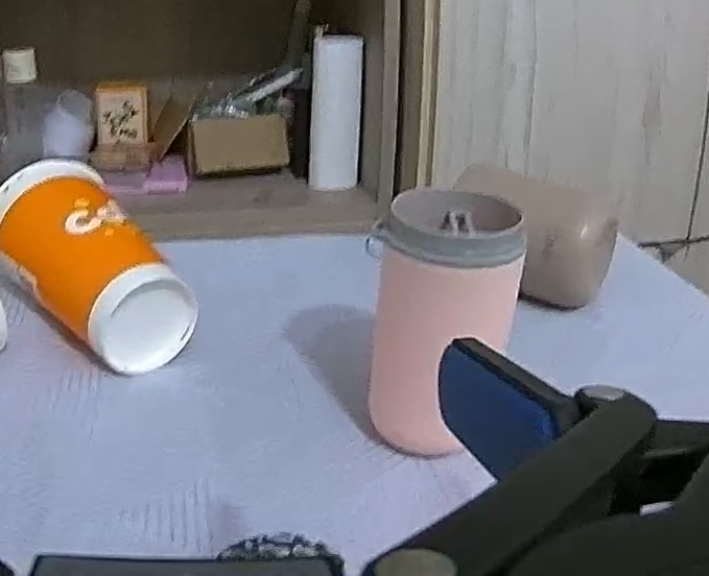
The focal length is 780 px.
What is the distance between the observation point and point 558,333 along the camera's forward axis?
47.7 cm

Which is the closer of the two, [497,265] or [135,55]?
[497,265]

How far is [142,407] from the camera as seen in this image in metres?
0.379

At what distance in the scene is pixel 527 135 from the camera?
0.838m

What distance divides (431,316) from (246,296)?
0.201 meters

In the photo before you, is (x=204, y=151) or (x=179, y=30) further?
(x=179, y=30)

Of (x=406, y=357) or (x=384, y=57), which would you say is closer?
(x=406, y=357)

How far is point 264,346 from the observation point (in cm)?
44.5

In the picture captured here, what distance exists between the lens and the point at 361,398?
406mm

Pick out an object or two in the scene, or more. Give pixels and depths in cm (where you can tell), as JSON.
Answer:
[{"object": "orange paper cup", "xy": [89, 266], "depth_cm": 39.2}, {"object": "pink cup", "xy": [444, 329]}, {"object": "white-clothed table", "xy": [256, 407], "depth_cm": 39.1}, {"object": "tan cup", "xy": [538, 245]}]

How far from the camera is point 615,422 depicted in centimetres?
9.8

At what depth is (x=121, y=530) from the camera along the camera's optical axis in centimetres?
29.8

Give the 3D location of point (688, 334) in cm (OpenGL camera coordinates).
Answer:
(22.3, -3.7, -48.2)

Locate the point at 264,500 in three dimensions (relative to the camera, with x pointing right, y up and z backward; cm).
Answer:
(-3.6, -9.2, -32.8)

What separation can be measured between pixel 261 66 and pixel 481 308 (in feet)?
2.678

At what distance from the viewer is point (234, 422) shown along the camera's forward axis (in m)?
0.378

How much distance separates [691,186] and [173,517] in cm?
83.9

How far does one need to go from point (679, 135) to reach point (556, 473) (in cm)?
92.5
